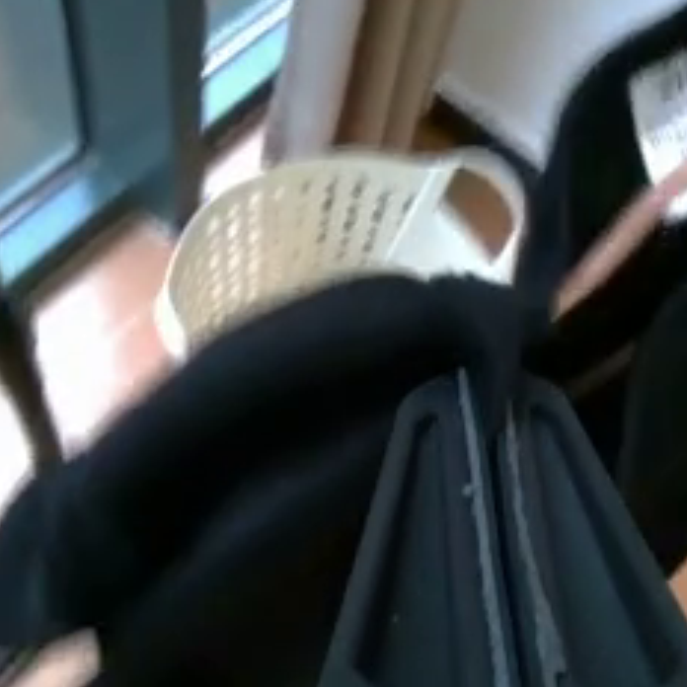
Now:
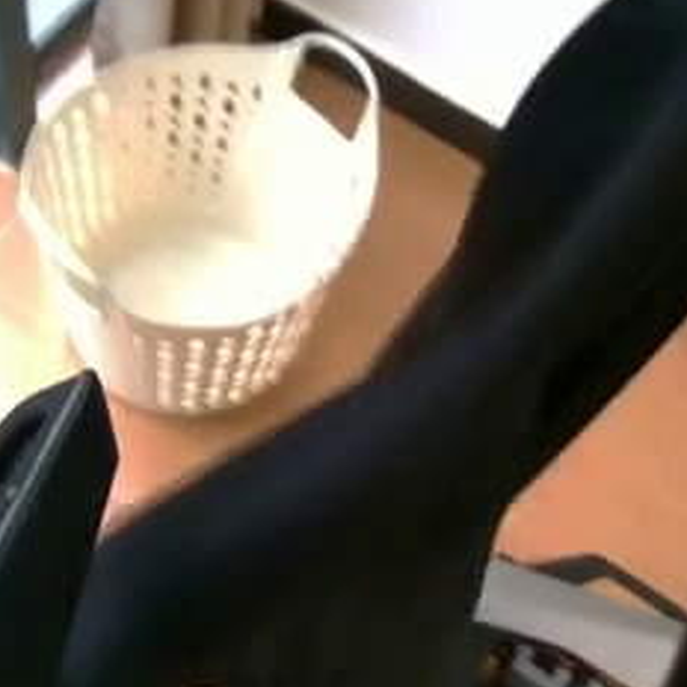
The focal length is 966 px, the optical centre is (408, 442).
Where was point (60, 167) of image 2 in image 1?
[210, 257]
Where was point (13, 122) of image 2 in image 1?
[181, 195]
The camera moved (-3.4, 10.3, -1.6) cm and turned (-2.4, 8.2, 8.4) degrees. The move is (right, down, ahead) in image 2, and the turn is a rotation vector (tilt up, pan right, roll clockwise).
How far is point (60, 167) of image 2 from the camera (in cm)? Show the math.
In image 1: (210, 257)
Lens distortion: small
With the camera's turn undone = (210, 257) rotated by (2.4, -8.2, -8.4) degrees = (29, 249)
Disparity in y = 249 - 167 = 82 px
Pixels from centre = 249 - 442 = -193 px
Depth = (focal length · move down - pixels from centre · move ahead) / disparity = (966 · 10.3 - (-193) · (-1.6)) / 82 = (9949.8 - 308.8) / 82 = 9641 / 82 = 117.6 cm
